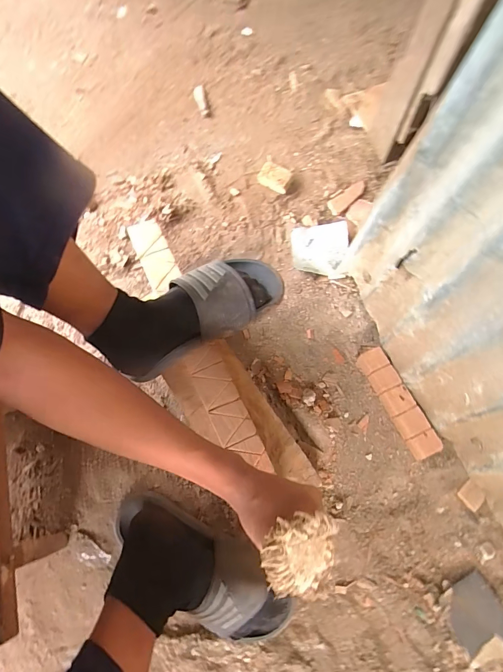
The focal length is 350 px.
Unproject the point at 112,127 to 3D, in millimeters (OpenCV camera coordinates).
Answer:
(-332, -498, 840)

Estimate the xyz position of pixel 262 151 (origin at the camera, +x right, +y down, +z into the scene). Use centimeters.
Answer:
(2.6, -42.6, 81.3)

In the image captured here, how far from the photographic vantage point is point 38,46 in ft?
3.141

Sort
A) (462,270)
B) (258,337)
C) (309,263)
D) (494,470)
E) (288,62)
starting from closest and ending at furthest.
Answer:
(462,270) < (494,470) < (258,337) < (309,263) < (288,62)

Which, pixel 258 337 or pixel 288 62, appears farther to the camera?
pixel 288 62

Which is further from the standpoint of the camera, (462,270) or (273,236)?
(273,236)

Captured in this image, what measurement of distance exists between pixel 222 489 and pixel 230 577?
17.6 cm

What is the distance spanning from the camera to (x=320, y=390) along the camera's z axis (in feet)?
1.961

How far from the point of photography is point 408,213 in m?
0.504

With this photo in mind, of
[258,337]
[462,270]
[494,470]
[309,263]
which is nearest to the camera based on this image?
[462,270]

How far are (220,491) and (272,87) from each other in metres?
0.933

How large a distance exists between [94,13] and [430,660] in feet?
5.326

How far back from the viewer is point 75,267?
1.119 ft

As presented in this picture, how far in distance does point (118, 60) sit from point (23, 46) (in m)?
0.286

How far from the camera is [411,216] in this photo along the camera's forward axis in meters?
0.506

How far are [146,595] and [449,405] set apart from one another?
48.4cm

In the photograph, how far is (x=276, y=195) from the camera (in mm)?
772

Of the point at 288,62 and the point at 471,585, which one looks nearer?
the point at 471,585

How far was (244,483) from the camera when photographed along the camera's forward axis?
346mm

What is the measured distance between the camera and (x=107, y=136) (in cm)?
83.5

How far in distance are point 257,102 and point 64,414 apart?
0.871m

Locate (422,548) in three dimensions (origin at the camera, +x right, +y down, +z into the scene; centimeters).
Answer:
(25.3, 31.4, 52.1)

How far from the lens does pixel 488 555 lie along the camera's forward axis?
1.691ft
